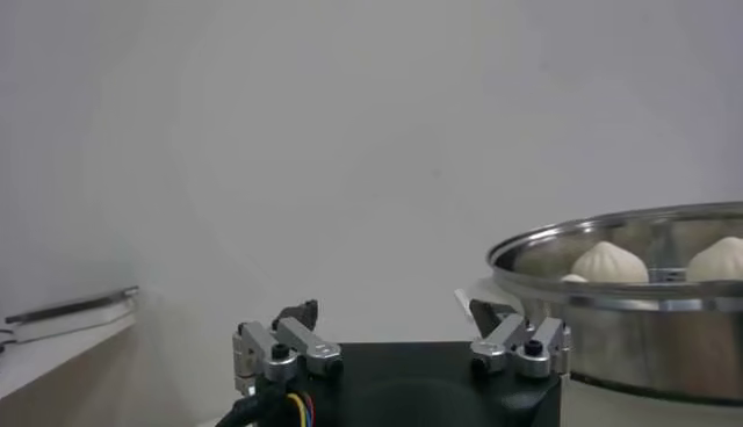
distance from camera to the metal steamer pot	22 centimetres
